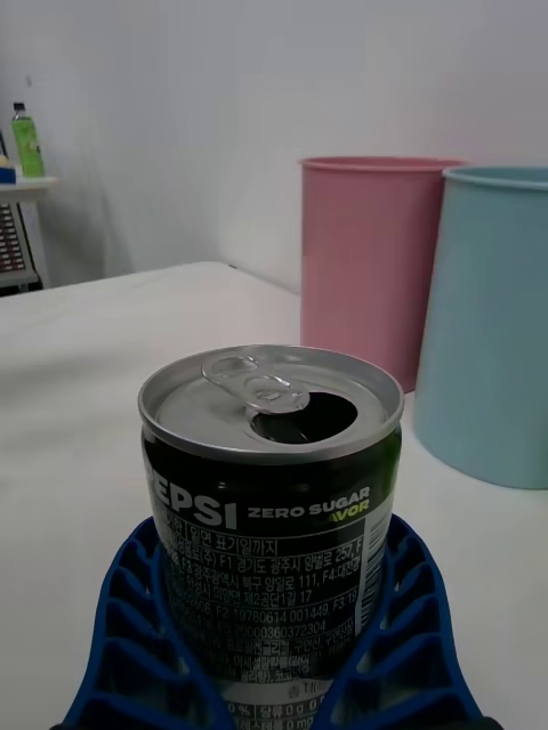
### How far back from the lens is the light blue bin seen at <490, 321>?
30.8 centimetres

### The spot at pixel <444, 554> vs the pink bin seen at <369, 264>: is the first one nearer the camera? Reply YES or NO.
YES

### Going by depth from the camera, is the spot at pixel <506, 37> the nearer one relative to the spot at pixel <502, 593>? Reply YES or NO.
NO

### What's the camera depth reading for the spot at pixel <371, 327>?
43.3 centimetres

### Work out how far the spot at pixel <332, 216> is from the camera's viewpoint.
40.1 centimetres

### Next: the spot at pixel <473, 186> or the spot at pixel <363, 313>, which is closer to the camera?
the spot at pixel <473, 186>

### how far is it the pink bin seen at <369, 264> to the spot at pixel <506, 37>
23.3 centimetres

